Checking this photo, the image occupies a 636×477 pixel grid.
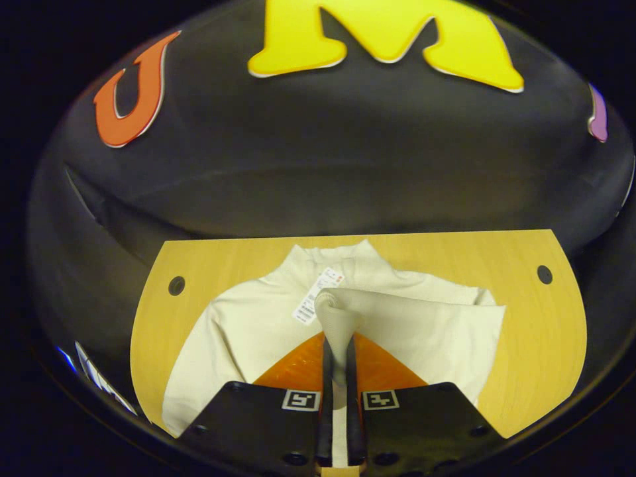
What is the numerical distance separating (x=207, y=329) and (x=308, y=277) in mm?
232

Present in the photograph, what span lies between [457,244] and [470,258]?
4.9 cm

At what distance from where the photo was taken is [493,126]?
199 mm

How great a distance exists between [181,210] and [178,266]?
16.5 cm

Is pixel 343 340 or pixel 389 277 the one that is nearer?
pixel 343 340

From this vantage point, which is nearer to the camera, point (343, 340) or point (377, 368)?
point (377, 368)

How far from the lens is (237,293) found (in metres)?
0.38

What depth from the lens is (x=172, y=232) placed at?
0.49 meters

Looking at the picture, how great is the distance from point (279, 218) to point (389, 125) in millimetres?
286

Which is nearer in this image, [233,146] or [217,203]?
[233,146]

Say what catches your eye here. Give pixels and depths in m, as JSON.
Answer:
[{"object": "neck tag", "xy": [307, 304], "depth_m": 0.348}]

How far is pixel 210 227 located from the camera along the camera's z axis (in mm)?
469

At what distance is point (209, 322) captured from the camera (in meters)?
0.33

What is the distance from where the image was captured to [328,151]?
29.7 cm

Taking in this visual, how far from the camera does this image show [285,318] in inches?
13.21

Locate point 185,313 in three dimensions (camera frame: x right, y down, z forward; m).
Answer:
(-0.293, 0.179, 0.370)

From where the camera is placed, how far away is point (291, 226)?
0.45 meters

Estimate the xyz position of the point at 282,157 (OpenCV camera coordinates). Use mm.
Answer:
(-58, -144, 310)
